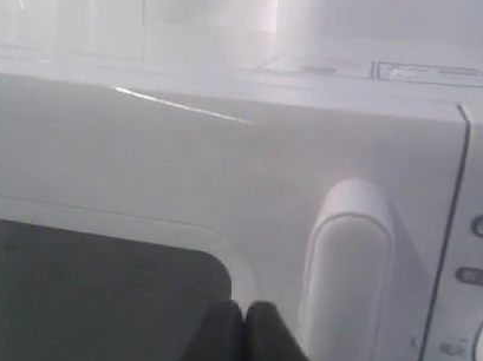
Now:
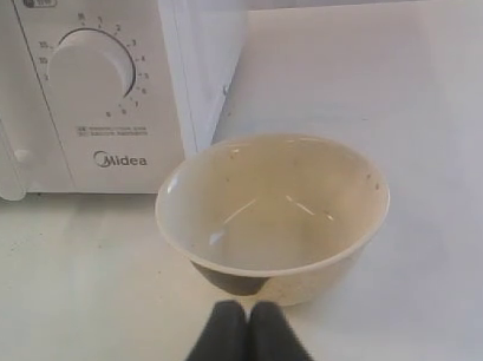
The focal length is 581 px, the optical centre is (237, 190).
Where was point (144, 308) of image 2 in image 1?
out of view
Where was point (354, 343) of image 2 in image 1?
out of view
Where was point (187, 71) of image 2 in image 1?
out of view
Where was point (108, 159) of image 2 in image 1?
out of view
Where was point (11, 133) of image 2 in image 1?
out of view
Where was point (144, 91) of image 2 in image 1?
out of view
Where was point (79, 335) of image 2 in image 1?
out of view
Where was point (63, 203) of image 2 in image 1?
out of view
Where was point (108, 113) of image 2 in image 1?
out of view
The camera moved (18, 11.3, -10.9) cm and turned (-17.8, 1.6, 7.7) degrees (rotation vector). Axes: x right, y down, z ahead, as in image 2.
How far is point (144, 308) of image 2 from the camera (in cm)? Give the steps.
In image 1: out of view, so can't triangulate
Estimated depth: about 33.7 cm
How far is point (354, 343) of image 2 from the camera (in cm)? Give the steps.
In image 1: out of view, so can't triangulate
Estimated depth: about 30.7 cm
